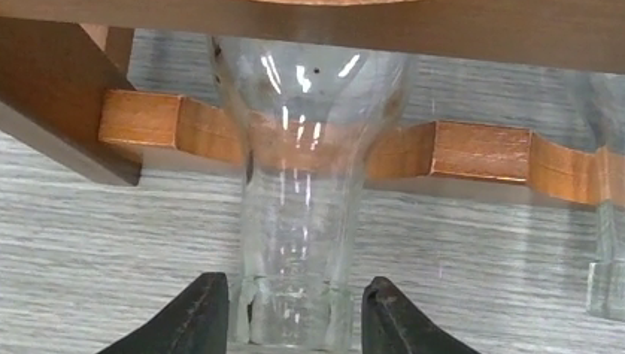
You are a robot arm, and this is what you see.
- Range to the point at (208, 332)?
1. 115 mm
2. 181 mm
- 1. 115 mm
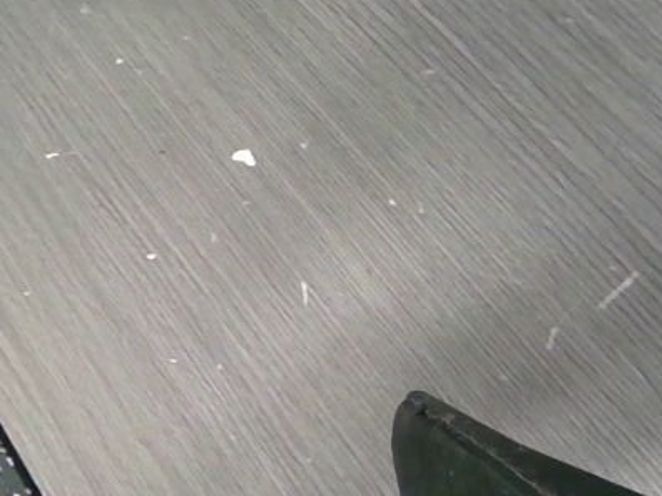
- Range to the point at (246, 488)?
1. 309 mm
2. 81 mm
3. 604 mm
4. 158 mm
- 1. 309 mm
